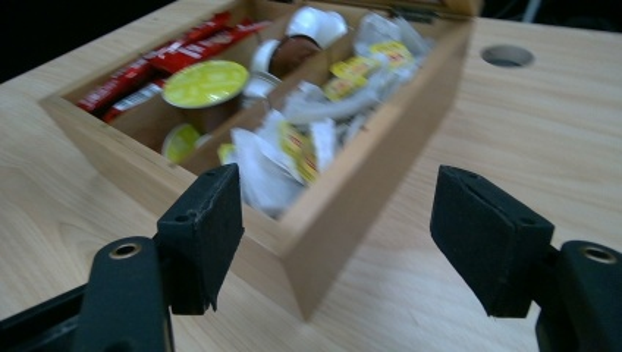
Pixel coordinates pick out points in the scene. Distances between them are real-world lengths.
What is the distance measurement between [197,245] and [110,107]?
220mm

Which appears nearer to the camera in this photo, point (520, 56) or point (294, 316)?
point (294, 316)

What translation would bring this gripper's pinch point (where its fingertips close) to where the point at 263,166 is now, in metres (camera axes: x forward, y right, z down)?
(0.042, -0.032, -0.011)

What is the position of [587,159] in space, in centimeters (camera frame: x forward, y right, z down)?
(22.8, 20.0, -1.2)

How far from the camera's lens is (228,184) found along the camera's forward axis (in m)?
0.088

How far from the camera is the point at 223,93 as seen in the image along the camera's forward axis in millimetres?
187

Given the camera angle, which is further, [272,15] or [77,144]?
[272,15]

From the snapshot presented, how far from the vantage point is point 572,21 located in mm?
1690

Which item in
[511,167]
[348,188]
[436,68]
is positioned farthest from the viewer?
[511,167]

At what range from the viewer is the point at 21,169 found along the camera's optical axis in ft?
0.965

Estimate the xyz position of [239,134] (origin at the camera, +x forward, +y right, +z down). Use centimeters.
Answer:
(16.2, -3.6, -2.1)

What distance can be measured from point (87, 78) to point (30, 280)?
0.148 meters

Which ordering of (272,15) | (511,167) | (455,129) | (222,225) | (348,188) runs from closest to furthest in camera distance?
(222,225)
(348,188)
(511,167)
(455,129)
(272,15)

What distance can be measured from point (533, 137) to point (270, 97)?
0.678ft

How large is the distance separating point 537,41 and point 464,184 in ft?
1.196

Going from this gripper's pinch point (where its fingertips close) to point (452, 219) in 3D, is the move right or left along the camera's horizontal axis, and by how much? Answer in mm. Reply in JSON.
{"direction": "right", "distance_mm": 30}

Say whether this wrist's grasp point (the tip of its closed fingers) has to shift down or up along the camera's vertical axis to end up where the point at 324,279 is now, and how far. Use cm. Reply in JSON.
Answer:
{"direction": "down", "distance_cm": 5.0}

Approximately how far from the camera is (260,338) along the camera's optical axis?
0.171 m

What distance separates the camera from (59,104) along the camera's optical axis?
8.56 inches

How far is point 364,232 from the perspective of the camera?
20.2cm

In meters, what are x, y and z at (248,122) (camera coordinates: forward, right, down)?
(0.186, -0.036, -0.031)

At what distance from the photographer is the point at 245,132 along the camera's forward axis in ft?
0.536

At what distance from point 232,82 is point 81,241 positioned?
0.529 feet

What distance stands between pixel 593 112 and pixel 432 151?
142 millimetres

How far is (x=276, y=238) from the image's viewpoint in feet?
0.409

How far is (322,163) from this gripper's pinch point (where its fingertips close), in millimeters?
54
